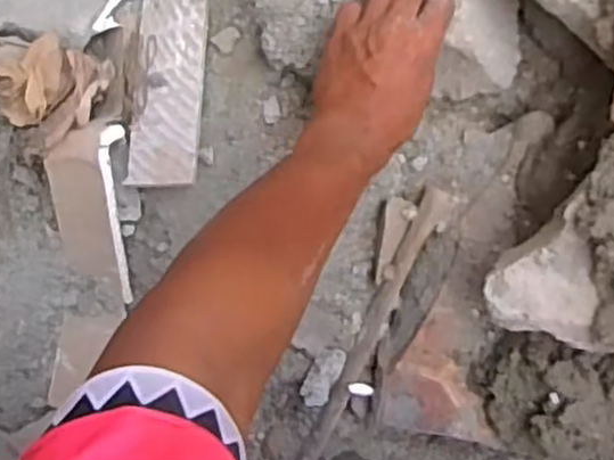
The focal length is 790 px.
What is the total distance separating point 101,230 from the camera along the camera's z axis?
0.63 metres

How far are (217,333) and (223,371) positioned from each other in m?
0.02

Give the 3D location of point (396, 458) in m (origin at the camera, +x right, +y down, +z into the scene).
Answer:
(0.077, 0.200, 0.727)

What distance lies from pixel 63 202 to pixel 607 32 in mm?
424

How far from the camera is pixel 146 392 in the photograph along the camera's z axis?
313 millimetres

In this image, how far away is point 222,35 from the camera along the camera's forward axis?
2.048 ft

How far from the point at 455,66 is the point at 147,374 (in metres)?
0.40

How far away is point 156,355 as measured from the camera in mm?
336

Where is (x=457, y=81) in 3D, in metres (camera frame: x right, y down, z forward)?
(0.118, -0.120, 0.629)

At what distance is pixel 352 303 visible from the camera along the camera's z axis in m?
0.66

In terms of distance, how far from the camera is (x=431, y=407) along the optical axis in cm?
64.7

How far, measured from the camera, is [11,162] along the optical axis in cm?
63.3

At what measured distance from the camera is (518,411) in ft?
2.02

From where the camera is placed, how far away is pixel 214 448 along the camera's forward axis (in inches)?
12.06

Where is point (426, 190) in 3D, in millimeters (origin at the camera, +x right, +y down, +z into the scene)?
(95, -34, 642)

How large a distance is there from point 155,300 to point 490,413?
36.4cm
